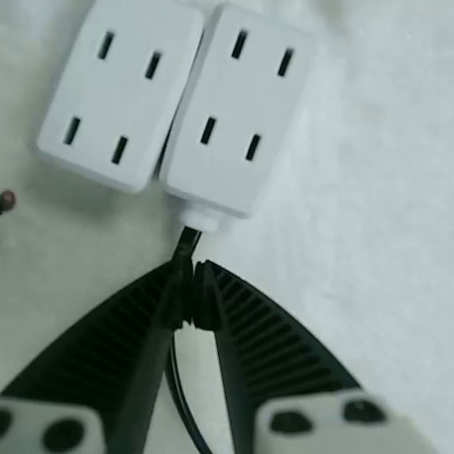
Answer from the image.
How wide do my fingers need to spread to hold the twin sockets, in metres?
0.027 m

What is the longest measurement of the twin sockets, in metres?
0.047 m

